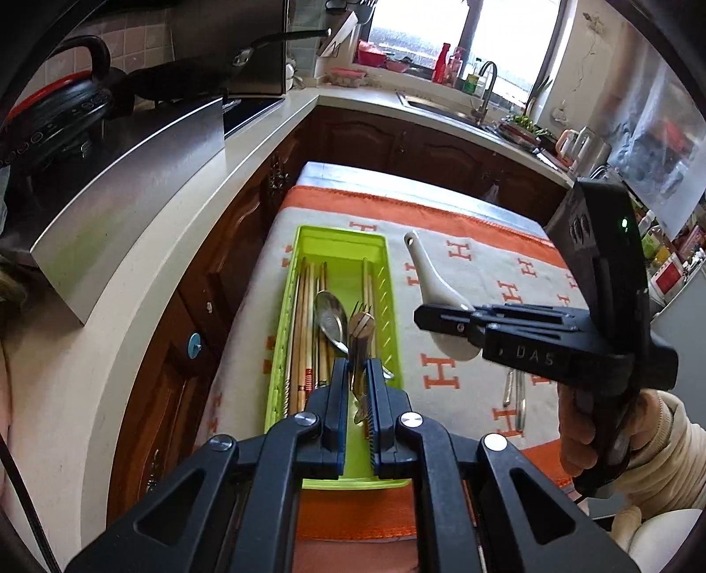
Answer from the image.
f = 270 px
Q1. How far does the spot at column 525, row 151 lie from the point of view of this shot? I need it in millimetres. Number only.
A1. 869

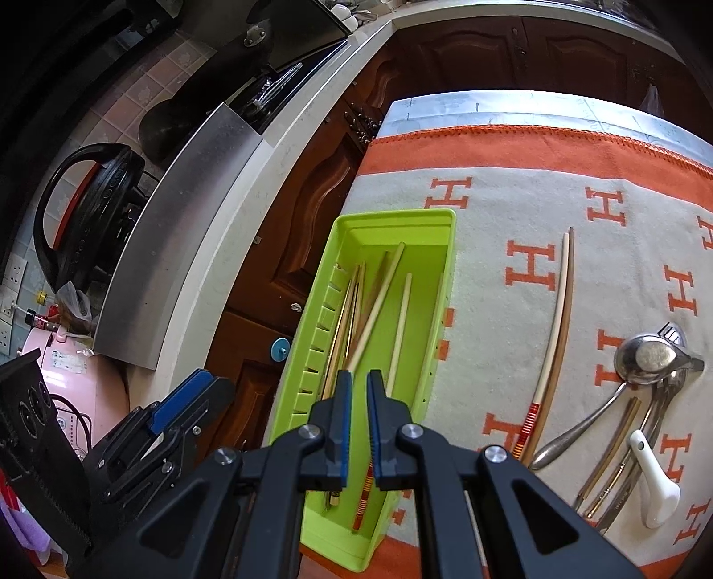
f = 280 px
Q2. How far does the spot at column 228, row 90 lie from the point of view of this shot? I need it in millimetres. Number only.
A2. 404

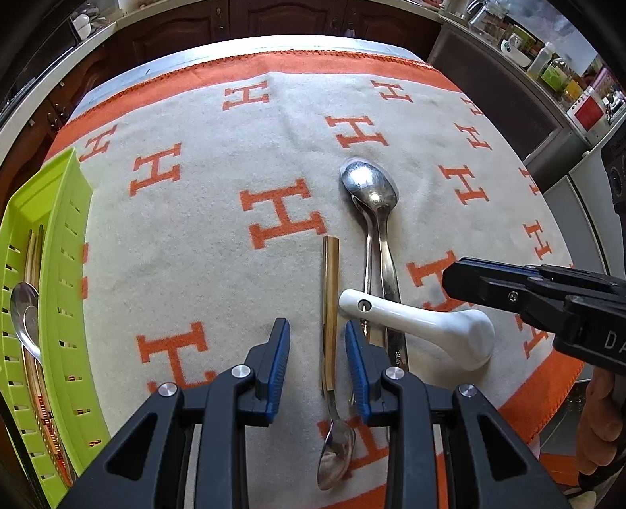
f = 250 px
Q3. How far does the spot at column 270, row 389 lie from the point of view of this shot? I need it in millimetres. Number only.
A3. 72

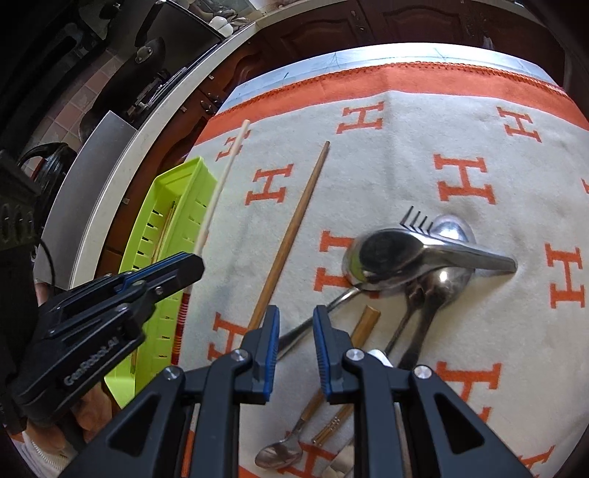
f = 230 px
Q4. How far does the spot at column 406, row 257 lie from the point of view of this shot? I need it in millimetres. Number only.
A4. 109

